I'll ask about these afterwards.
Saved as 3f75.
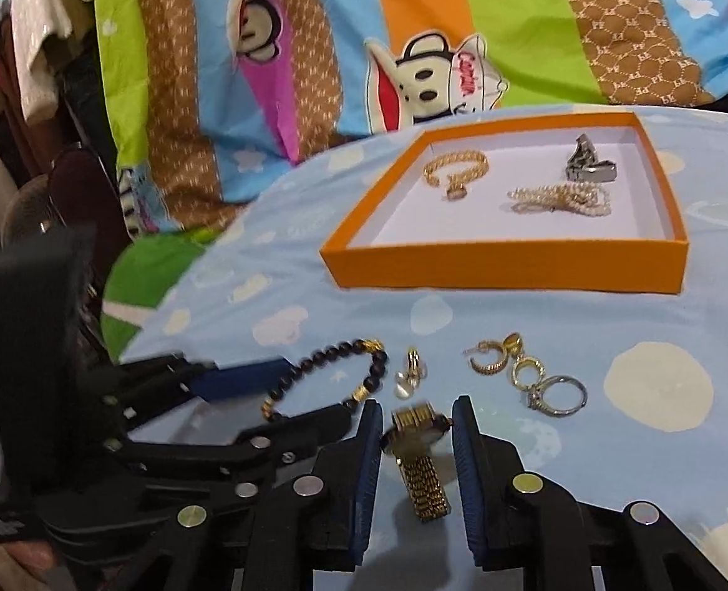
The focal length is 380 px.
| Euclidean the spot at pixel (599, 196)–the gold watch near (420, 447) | 7.7 inches. |
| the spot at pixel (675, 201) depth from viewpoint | 5.8 inches. |
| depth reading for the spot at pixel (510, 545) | 2.3 inches. |
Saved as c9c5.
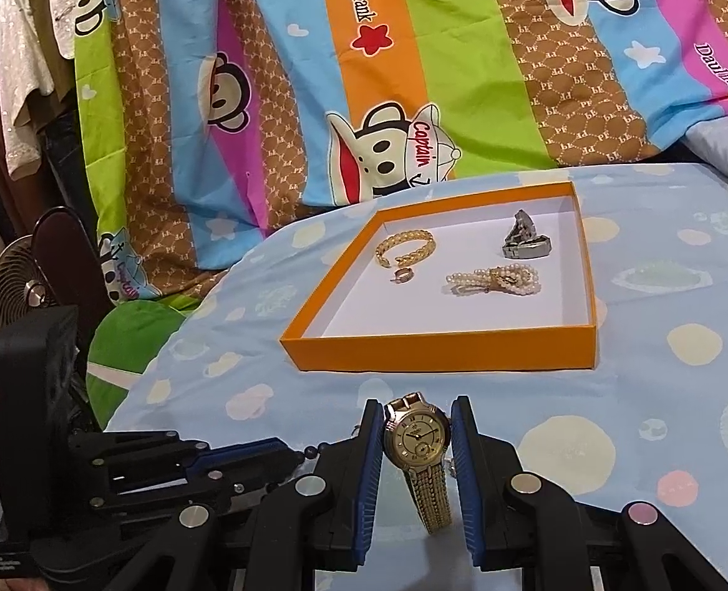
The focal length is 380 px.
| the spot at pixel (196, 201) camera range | 26.8 inches. |
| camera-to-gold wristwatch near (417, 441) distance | 4.4 inches. |
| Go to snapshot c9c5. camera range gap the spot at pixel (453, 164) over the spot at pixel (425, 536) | 15.1 inches. |
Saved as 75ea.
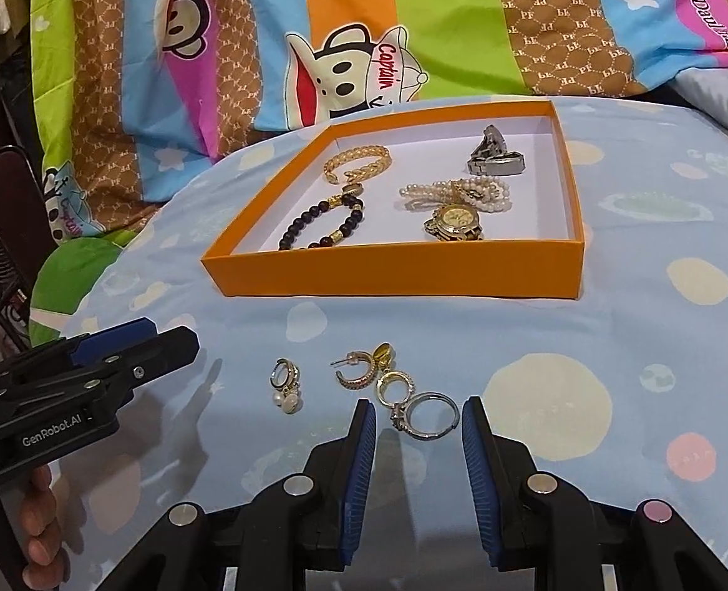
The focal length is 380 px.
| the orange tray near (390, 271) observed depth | 7.0 inches. |
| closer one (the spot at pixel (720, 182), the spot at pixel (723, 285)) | The spot at pixel (723, 285). |
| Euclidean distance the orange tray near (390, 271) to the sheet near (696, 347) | 5.5 inches. |
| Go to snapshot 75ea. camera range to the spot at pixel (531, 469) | 3.1 inches. |
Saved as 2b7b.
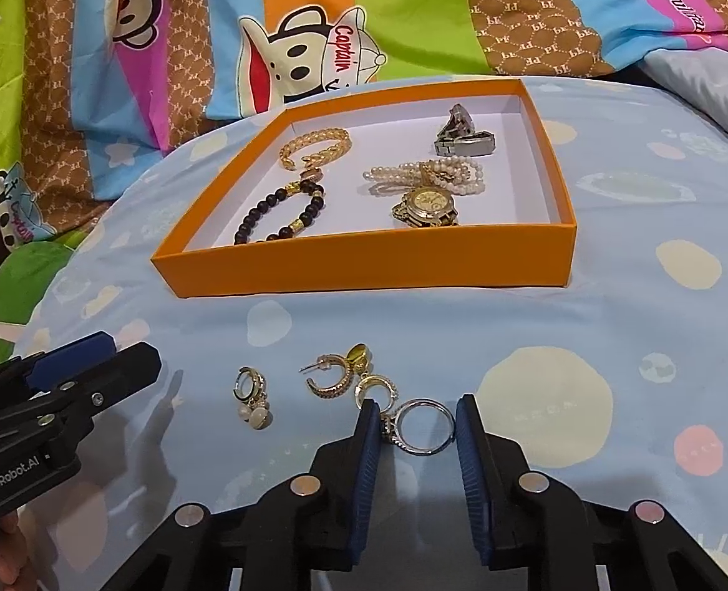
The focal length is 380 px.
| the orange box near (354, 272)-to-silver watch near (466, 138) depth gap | 2.8 inches. |
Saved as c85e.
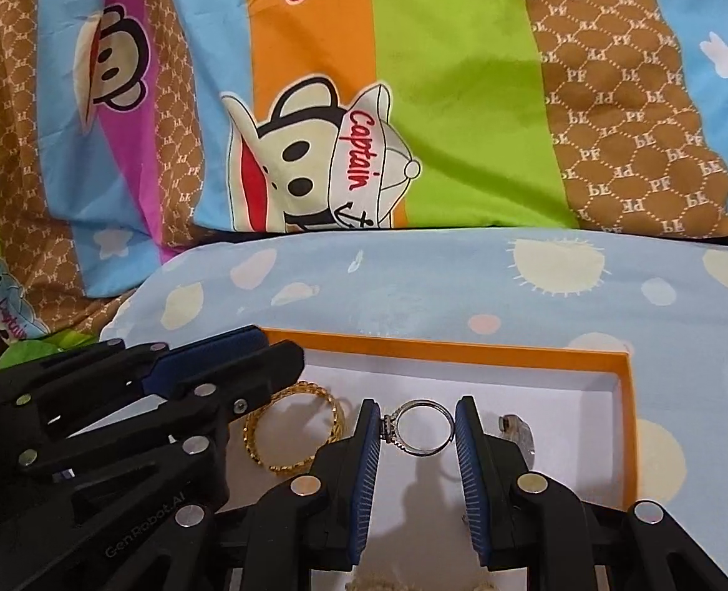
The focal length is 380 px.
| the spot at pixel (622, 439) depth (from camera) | 5.1 inches. |
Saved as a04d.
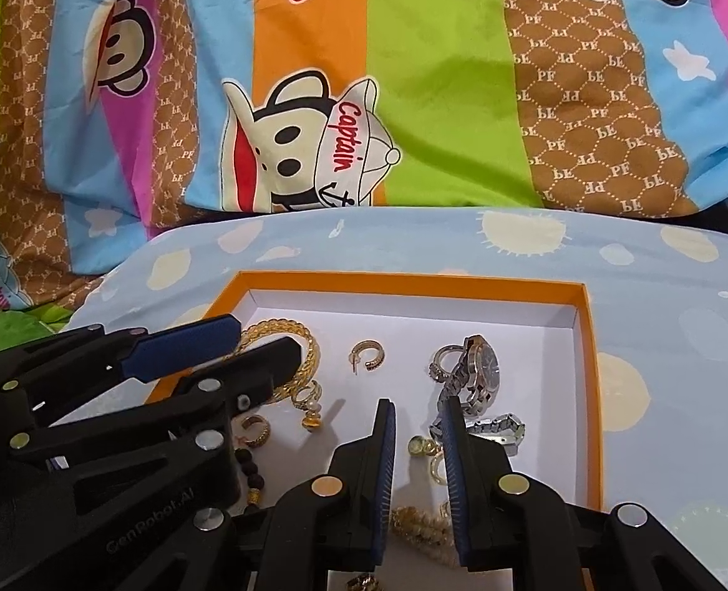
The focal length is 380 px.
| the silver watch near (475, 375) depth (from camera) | 6.3 inches. |
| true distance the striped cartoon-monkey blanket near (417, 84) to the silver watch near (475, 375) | 11.9 inches. |
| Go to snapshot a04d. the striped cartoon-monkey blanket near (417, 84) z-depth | 13.4 inches. |
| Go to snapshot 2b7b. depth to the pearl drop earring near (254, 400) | 5.8 inches. |
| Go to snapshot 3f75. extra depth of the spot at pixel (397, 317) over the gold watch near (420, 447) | 3.8 inches. |
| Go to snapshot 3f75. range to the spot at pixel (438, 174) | 13.4 inches. |
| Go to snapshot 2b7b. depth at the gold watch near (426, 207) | 7.1 inches. |
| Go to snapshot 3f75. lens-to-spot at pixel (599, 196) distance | 8.2 inches. |
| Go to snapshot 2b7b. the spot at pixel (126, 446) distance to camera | 6.0 inches. |
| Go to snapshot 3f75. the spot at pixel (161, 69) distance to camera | 21.2 inches. |
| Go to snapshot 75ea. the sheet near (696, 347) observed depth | 4.4 inches. |
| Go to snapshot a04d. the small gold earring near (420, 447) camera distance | 6.1 inches. |
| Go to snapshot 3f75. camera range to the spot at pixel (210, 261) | 16.4 inches. |
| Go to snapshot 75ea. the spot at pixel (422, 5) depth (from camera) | 16.8 inches. |
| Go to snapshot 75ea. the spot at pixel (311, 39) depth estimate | 18.7 inches. |
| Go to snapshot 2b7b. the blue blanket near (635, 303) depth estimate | 5.0 inches. |
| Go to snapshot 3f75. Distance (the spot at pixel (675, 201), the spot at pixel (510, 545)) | 7.3 inches. |
